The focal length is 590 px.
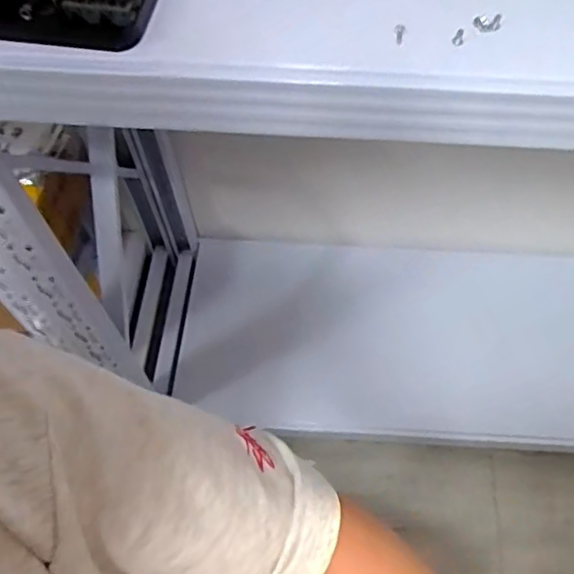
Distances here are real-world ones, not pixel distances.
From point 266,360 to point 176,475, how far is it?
0.933 metres

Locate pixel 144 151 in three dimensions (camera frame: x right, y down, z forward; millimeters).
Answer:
(-231, -219, 961)

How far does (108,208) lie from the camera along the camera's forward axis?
2.839ft

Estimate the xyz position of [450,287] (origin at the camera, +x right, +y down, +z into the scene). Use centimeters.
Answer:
(33.4, 0.1, 118.0)

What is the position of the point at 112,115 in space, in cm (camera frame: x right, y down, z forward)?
(-12.2, -12.1, 41.6)

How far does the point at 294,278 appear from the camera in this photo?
1194mm

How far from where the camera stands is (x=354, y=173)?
105.8 cm

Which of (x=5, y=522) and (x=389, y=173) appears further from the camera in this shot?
(x=389, y=173)

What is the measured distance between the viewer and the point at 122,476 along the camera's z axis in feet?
0.825

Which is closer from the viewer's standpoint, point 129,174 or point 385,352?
point 129,174

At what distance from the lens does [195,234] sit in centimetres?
124.0

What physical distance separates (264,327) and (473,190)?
48.8cm

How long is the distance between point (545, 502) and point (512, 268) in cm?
45.1

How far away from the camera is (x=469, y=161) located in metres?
1.008

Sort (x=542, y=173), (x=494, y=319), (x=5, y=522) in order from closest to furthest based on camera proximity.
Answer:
(x=5, y=522) < (x=542, y=173) < (x=494, y=319)

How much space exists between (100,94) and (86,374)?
225 mm

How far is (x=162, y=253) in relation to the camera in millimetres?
1275

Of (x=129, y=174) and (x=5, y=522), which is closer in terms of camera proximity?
(x=5, y=522)

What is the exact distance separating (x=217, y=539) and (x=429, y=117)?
28.8 centimetres

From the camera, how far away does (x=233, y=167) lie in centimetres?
108.7

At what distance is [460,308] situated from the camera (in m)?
1.181

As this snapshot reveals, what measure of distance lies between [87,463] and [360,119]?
276mm

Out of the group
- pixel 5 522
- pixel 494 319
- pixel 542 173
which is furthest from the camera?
pixel 494 319
